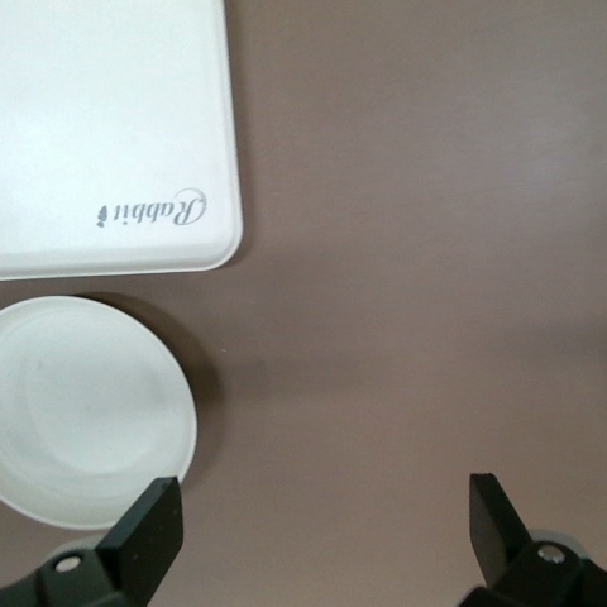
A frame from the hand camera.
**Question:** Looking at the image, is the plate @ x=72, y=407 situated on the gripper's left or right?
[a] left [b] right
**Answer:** a

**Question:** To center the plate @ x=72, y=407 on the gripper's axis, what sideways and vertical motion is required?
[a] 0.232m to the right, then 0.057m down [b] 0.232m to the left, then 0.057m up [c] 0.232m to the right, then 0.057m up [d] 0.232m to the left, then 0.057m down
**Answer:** d

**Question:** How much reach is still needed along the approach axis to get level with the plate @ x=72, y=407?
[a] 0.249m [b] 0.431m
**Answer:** a

